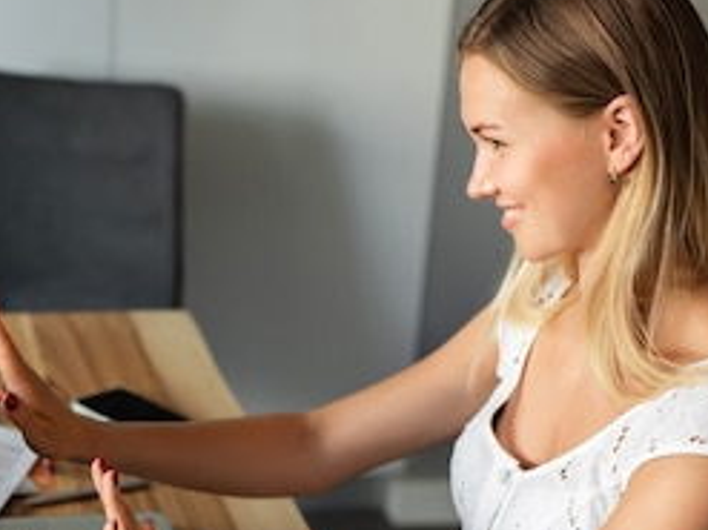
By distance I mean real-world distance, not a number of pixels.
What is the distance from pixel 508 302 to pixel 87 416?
433 millimetres

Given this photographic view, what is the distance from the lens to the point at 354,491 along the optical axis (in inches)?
135

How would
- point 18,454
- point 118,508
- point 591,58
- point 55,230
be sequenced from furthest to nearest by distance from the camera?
point 55,230 > point 18,454 > point 591,58 > point 118,508

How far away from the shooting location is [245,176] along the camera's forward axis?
3110 mm

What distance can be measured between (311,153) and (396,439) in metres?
1.42

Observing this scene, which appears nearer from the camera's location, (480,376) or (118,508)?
(118,508)

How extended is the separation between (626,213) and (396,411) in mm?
434

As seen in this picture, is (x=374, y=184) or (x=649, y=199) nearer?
(x=649, y=199)

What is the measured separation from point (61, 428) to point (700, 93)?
2.14 ft

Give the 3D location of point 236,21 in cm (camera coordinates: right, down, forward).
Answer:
(-21, -43, 302)

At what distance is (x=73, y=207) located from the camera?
9.18ft

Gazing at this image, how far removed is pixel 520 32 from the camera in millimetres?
1400

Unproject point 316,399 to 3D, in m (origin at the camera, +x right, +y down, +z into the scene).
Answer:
(-0.07, 0.26, 3.26)

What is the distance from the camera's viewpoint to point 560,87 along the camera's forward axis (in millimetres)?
1377

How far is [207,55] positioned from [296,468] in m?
1.48

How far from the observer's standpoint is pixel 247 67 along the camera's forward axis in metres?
3.04

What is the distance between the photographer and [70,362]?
6.57 feet

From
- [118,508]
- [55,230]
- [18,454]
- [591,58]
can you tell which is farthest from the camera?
[55,230]

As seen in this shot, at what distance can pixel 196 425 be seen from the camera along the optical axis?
1665 mm

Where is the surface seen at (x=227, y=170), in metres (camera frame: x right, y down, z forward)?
(-0.23, -0.17, 3.10)

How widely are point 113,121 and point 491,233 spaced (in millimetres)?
849

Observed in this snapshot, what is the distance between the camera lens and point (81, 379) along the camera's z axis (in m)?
1.95
